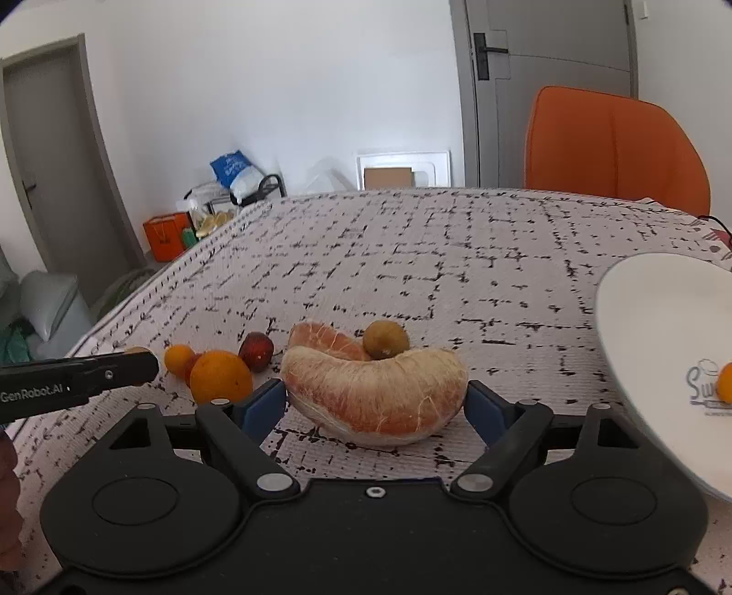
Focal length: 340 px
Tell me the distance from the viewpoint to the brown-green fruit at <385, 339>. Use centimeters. Approximately 19.1 centimeters
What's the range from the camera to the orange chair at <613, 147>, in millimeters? Approximately 539 millimeters
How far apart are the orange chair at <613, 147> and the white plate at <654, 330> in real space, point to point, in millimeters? Approximately 600 millimeters
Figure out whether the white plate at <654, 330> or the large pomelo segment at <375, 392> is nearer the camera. The large pomelo segment
